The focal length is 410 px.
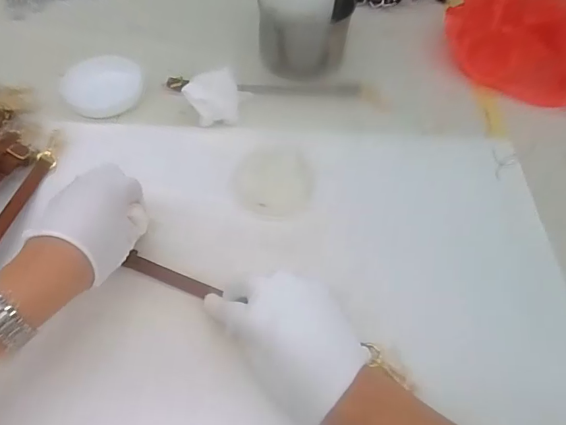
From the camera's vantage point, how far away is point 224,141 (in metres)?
0.55

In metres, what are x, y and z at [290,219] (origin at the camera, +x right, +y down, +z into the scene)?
(0.009, 0.009, 0.502)

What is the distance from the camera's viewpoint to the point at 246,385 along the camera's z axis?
373mm

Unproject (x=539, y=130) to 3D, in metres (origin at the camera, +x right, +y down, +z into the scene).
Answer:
(0.365, -0.117, 0.619)

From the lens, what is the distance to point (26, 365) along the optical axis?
14.06 inches

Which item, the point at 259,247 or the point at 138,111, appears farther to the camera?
the point at 138,111

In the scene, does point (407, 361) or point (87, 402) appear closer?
point (87, 402)

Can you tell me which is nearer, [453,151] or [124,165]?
[124,165]

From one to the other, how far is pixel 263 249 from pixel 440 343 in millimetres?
217

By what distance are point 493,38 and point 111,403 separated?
704 mm

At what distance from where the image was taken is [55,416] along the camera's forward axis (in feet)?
1.15

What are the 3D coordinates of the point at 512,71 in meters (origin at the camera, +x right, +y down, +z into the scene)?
(0.345, -0.213, 0.653)

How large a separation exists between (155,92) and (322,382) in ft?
1.50

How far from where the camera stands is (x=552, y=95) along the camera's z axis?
0.66 metres

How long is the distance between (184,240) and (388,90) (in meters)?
0.38

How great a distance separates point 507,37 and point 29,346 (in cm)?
73.7

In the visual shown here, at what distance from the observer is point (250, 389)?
371 millimetres

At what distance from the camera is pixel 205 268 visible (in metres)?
0.45

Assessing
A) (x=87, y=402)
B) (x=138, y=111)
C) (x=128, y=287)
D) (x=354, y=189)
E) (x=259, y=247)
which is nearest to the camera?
(x=87, y=402)

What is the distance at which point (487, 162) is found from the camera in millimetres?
565

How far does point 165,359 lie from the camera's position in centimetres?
38.8

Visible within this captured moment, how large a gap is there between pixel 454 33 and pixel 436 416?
58.0 centimetres

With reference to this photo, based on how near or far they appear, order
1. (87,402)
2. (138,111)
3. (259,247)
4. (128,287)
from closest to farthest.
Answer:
(87,402)
(128,287)
(259,247)
(138,111)
